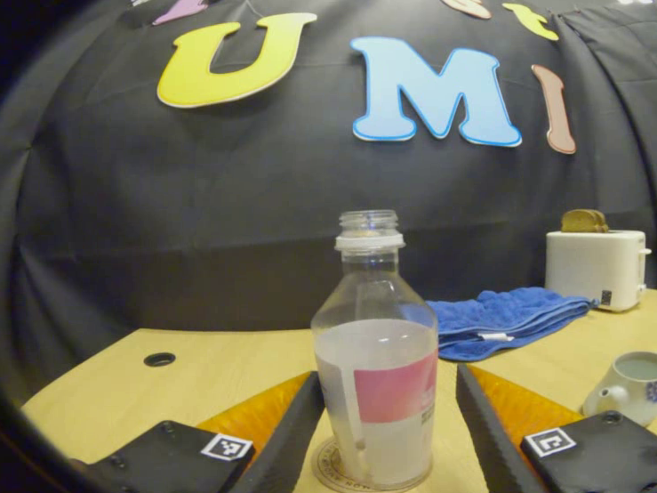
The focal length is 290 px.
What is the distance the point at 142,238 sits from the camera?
0.462m

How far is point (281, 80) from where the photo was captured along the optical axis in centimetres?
46.4

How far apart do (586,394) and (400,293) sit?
28.1 centimetres

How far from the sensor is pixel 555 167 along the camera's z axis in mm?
518

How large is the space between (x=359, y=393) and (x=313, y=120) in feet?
1.625

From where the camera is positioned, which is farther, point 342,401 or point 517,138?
point 517,138

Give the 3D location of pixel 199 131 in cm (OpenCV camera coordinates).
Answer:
(-25.4, -24.0, 45.9)

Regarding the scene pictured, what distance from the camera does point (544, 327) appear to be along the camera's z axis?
1.141 feet

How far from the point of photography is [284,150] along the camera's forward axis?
0.473m

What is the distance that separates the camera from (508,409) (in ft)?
0.241

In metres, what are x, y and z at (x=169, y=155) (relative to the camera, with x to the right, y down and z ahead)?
(-0.312, -0.191, 0.457)

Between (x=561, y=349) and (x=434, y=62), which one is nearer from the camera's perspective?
(x=561, y=349)

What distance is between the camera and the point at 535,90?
0.505 metres

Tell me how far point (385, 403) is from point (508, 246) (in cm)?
54.9

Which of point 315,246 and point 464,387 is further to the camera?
point 315,246

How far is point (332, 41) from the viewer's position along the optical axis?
18.29 inches

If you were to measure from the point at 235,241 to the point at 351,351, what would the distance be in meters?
0.410

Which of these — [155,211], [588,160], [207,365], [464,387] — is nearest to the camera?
[464,387]

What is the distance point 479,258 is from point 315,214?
1.109ft

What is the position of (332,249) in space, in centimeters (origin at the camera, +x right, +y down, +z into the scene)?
(0.7, 0.6, 48.9)

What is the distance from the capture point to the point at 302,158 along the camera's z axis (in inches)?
18.72

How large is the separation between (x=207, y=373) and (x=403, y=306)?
0.357 meters

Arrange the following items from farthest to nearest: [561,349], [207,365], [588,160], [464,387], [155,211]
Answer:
[588,160]
[155,211]
[207,365]
[561,349]
[464,387]
